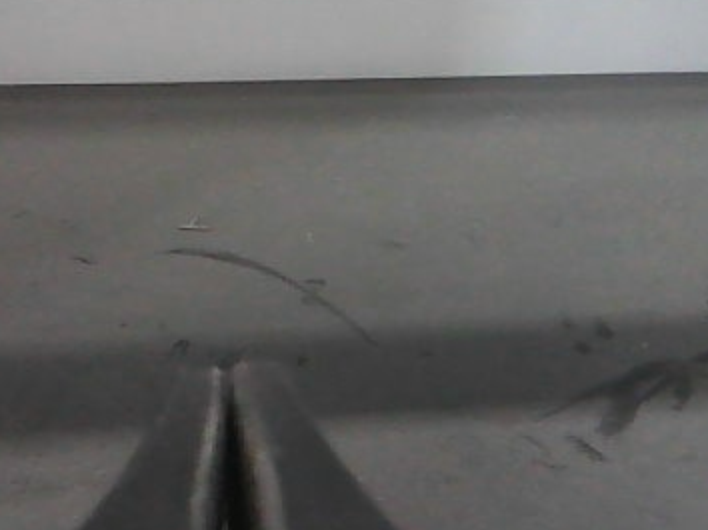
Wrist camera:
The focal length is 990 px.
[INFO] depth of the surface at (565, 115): 36.6in
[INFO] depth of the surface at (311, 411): 17.7in
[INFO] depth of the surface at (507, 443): 17.4in
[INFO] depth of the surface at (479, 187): 29.0in
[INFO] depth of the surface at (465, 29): 40.3in
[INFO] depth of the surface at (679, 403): 19.0in
